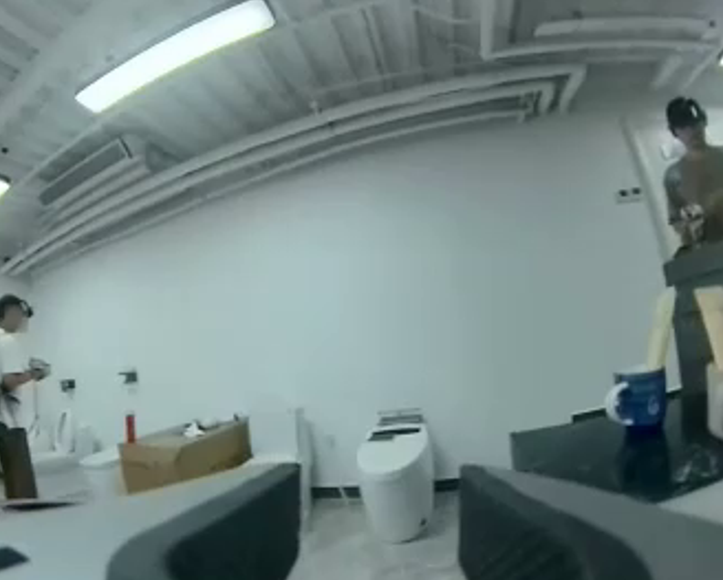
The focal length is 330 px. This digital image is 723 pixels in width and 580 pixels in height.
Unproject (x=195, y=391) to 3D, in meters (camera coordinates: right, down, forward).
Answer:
(-1.320, 0.794, 2.422)

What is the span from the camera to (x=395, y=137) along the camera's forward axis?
2.328m

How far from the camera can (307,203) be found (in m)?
2.414

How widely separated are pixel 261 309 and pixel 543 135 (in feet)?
7.903

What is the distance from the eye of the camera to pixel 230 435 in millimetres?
1961

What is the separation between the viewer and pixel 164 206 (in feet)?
8.873

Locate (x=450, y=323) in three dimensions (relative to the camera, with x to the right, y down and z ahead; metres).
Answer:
(0.571, 0.212, 2.069)

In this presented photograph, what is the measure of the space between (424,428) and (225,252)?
1.945 m

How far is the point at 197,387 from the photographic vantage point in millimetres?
2422

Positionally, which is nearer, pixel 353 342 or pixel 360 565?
pixel 360 565

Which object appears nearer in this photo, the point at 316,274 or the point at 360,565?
the point at 360,565

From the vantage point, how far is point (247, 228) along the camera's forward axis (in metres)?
2.508

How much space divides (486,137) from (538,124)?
420mm

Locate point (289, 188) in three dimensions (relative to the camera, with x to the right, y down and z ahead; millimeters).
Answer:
(-551, -777, 2470)

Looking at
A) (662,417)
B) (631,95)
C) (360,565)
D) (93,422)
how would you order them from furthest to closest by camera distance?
1. (93,422)
2. (631,95)
3. (360,565)
4. (662,417)

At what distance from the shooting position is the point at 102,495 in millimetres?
1754

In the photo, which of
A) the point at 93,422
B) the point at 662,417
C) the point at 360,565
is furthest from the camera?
the point at 93,422

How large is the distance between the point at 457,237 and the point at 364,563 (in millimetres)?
1956

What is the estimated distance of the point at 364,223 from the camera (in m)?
2.286

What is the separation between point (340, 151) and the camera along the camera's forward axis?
7.533 ft

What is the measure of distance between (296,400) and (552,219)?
7.016 feet

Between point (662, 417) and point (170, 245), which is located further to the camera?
point (170, 245)

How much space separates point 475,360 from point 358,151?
5.599 ft
